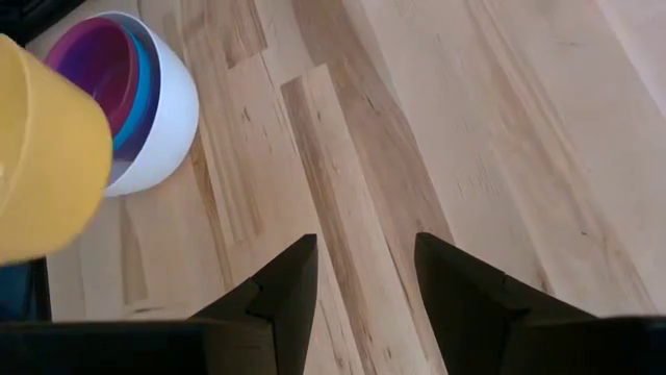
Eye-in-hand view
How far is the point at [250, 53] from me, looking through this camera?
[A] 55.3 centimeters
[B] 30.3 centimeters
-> B
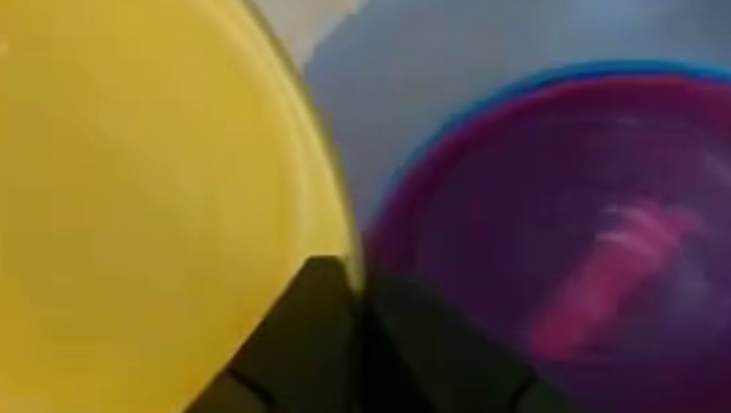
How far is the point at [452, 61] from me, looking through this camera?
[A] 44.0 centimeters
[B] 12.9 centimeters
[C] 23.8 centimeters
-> C
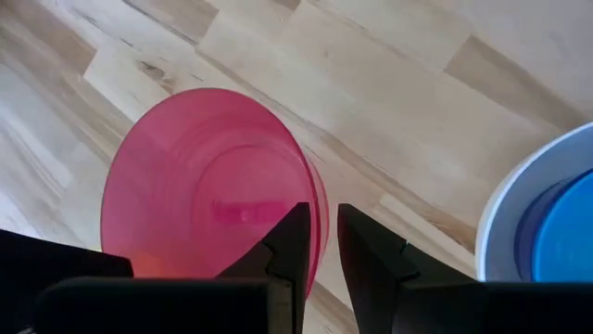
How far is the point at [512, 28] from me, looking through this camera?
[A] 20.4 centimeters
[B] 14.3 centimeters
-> A
